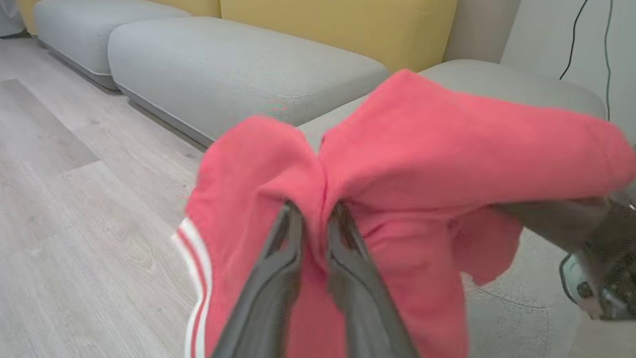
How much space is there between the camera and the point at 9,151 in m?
1.164

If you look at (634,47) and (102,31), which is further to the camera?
(102,31)

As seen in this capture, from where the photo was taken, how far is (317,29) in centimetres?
135.6

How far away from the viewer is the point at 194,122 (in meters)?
1.132

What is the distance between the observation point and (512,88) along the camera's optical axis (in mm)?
918

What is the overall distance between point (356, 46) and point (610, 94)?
0.993m

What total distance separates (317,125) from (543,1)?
1183 mm

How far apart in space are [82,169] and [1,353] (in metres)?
0.648

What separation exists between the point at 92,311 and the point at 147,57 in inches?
36.31

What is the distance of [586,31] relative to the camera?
3.799 feet

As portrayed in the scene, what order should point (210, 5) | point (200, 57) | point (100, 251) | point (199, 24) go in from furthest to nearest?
1. point (210, 5)
2. point (199, 24)
3. point (200, 57)
4. point (100, 251)

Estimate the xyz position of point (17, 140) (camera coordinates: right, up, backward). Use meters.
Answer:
(-1.152, 0.147, -1.227)

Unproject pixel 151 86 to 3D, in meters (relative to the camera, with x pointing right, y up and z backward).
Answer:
(-0.641, 0.356, -1.254)

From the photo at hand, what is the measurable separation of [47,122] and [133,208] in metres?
0.788

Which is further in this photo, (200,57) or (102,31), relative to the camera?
(102,31)

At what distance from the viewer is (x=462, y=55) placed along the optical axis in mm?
1276

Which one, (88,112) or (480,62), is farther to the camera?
(88,112)

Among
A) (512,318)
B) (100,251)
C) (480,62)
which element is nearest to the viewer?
(512,318)

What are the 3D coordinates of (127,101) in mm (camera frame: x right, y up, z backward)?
(-914, 373, -1562)

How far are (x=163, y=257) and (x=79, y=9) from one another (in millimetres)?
1565

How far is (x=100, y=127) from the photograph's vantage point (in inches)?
53.17

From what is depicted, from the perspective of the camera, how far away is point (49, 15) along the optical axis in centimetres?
177.9

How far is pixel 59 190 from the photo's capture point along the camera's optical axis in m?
1.009
